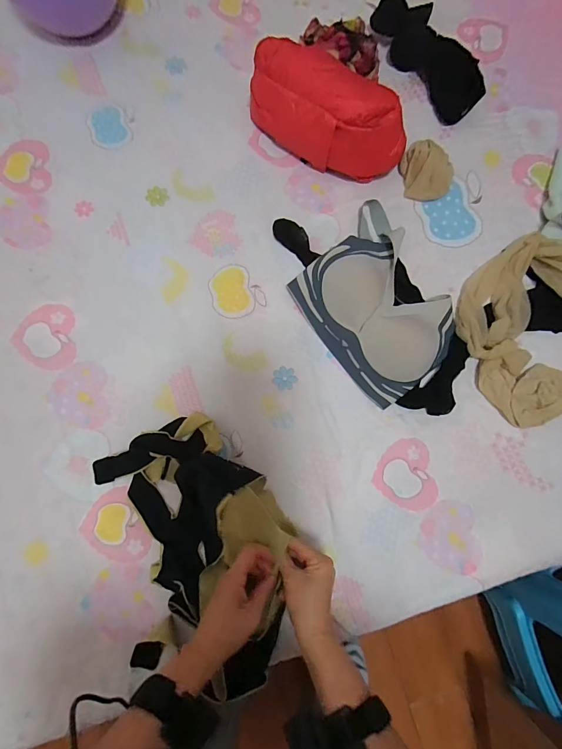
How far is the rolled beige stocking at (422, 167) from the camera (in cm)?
60.0
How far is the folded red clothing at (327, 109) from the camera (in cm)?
57.9
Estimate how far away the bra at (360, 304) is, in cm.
56.7
